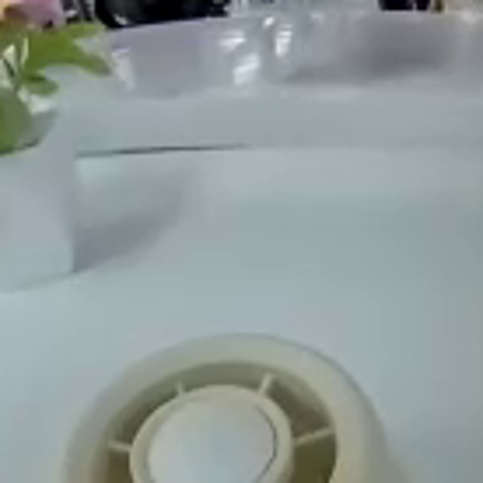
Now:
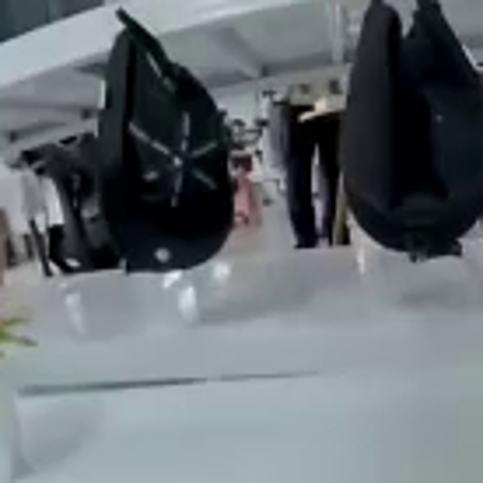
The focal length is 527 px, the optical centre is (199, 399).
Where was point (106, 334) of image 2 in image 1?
[180, 89]
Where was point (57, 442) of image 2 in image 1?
[131, 221]
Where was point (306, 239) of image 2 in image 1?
[393, 13]
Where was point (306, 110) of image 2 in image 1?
out of view
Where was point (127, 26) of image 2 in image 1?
out of view
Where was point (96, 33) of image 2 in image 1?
out of view
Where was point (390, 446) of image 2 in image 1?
out of view
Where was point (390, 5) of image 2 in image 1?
out of view
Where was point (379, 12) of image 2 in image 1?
out of view
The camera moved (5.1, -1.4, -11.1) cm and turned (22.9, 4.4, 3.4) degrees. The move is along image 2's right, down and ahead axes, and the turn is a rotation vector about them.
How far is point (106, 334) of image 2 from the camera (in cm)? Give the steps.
In image 1: (180, 89)
Lens distortion: too large to triangulate
Depth by eye ≈ 74.8 cm
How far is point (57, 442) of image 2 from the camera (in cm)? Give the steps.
In image 1: (131, 221)
Lens distortion: too large to triangulate
Depth by eye ≈ 40.6 cm
